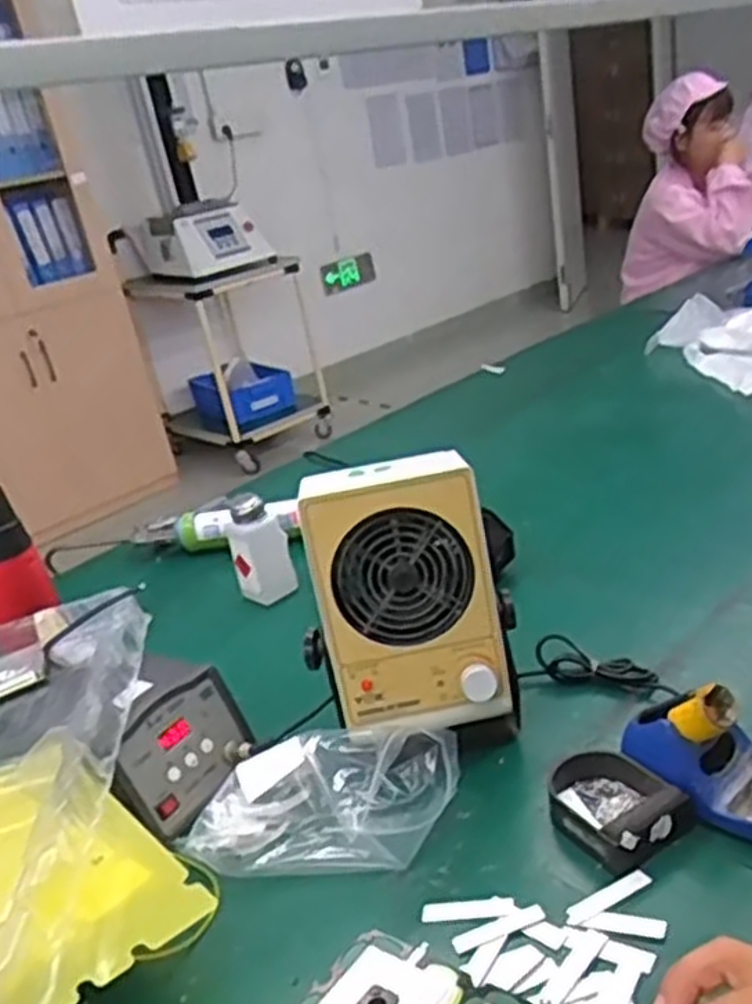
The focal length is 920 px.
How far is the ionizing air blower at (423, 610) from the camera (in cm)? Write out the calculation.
Edges: (408, 456), (408, 728)
Real span ≈ 23.2 cm
Span in the image = 728 − 456 = 272 px
Depth = focal length × real span ÷ span in the image = 920 × 23.2 ÷ 272 = 78.5 cm
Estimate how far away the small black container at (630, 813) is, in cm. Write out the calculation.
Edges: (561, 762), (666, 847)
Real span ≈ 10.4 cm
Span in the image = √((666 − 561)² + (847 − 762)²) = 135 px
Depth = focal length × real span ÷ span in the image = 920 × 10.4 ÷ 135 = 70.9 cm
